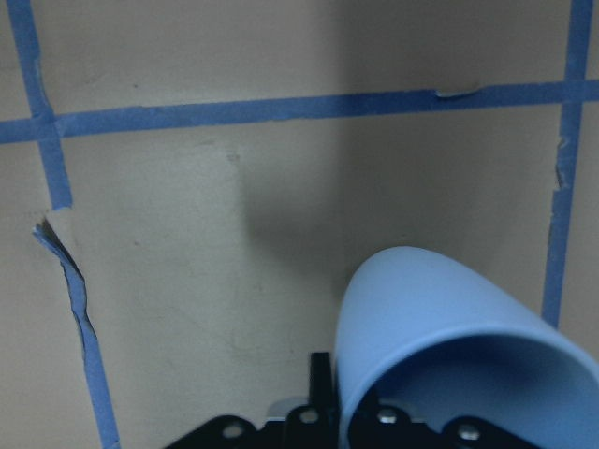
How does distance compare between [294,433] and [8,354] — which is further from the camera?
[8,354]

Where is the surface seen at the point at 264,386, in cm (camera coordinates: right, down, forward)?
(-2.1, 8.8, 23.7)

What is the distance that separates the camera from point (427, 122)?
0.20 meters

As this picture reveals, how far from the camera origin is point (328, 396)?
0.13m

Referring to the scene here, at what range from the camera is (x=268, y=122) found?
0.20 meters

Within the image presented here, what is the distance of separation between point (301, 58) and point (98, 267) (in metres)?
0.14

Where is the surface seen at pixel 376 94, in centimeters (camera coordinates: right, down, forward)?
(3.4, -6.0, 19.7)

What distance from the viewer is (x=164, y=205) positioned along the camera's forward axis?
20.7 cm

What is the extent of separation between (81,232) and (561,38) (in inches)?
9.42

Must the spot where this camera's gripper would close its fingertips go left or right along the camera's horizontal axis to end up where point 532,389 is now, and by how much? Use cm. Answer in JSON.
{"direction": "right", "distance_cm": 7.4}

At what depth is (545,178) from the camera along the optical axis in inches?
8.32

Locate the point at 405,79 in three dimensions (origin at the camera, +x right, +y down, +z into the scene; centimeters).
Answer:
(4.7, -6.6, 19.6)

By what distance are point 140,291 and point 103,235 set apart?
3.3 centimetres

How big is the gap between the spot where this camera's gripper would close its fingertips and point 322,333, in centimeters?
6.9

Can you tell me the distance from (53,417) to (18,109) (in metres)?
0.16

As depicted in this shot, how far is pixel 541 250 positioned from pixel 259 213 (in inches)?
5.69

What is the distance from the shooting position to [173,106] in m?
0.20

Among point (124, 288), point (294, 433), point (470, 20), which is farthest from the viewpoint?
point (124, 288)

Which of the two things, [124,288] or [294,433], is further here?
[124,288]

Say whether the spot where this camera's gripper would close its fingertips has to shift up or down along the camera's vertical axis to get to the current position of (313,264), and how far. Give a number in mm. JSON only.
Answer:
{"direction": "up", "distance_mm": 38}

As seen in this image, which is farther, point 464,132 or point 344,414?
point 464,132

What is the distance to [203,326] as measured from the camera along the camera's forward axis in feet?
0.74

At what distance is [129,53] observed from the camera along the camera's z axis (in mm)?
189

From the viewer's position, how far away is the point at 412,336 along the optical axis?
0.429ft

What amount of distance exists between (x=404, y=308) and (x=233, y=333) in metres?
0.11

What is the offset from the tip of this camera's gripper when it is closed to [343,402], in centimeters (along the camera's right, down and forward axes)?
(0.0, -0.5, -3.1)

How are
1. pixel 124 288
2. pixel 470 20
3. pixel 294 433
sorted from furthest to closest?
pixel 124 288 > pixel 470 20 > pixel 294 433
